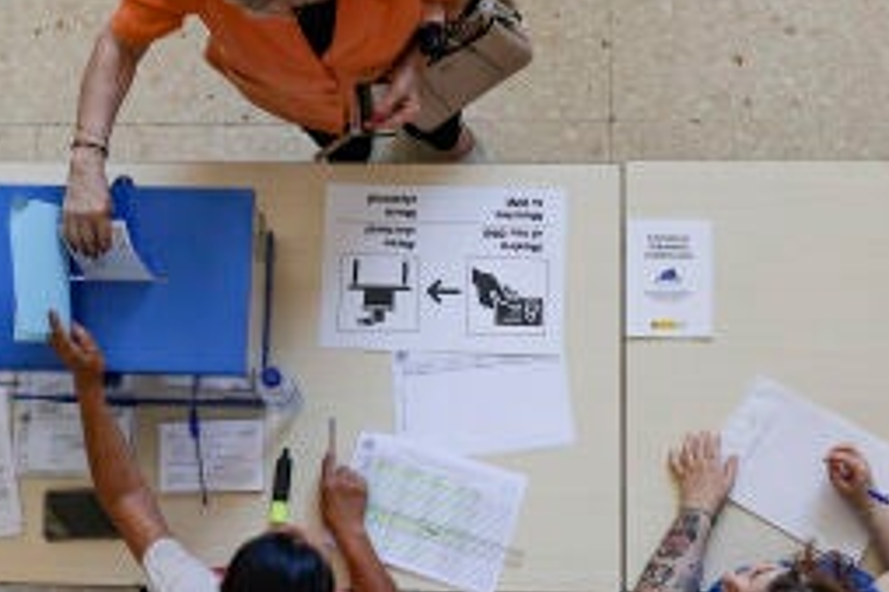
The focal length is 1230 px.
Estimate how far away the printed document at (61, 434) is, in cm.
201.2
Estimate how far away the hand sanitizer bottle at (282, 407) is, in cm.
197.9
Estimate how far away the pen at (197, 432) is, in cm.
199.3
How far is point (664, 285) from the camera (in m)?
2.002
